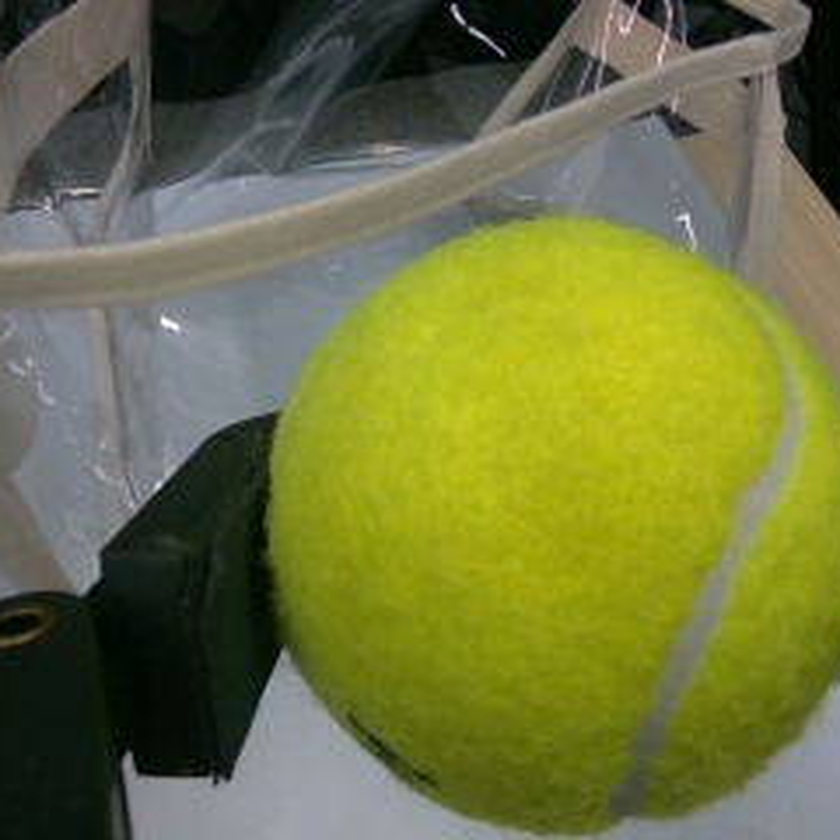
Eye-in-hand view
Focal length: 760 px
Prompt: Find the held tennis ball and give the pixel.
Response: (565, 526)

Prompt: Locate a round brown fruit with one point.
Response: Can't see any round brown fruit

